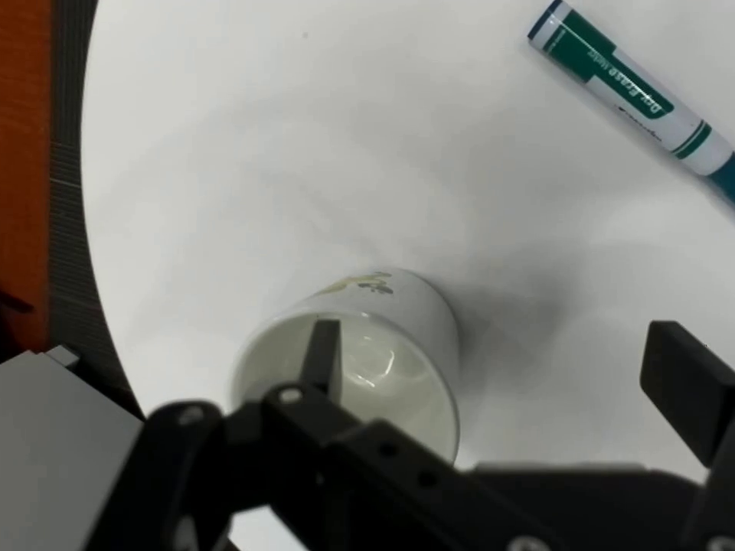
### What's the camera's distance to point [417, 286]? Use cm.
26.5

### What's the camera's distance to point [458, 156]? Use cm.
26.2

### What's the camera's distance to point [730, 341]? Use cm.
25.8

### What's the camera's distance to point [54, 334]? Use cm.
122.3

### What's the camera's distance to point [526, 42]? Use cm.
24.2

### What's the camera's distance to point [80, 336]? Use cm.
120.7

